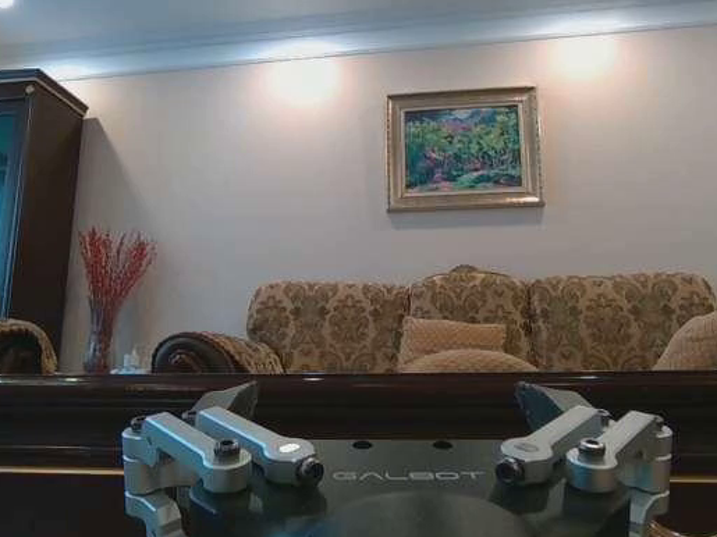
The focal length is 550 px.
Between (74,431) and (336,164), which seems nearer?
(74,431)

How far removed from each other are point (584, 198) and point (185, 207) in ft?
7.08

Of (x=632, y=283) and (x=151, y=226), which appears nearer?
(x=632, y=283)

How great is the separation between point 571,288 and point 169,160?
7.544 ft

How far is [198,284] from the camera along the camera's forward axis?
3002 millimetres

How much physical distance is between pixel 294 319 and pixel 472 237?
1.02 metres

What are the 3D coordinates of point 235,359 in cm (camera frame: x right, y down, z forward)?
(-43.2, 32.5, 195.0)

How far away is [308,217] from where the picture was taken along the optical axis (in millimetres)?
2998

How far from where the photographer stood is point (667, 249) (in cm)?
269.1

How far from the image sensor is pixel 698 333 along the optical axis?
1961 millimetres

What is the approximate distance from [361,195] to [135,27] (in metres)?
1.75

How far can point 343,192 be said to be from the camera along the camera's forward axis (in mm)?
2999

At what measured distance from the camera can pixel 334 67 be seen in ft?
10.40

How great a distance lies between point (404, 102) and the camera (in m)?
3.03

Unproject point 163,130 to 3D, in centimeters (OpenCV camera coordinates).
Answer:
(-114.8, -81.7, 324.4)

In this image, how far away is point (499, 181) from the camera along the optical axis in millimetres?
2883

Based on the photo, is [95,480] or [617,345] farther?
[617,345]

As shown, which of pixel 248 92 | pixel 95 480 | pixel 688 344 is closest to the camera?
pixel 95 480

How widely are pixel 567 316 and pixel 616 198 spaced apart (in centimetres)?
80.9

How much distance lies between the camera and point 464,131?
116.47 inches

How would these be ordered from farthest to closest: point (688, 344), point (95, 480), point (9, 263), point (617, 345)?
point (9, 263) > point (617, 345) > point (688, 344) > point (95, 480)

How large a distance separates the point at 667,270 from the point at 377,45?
1.97 m

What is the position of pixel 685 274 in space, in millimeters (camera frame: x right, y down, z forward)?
(1449, 28, 2399)
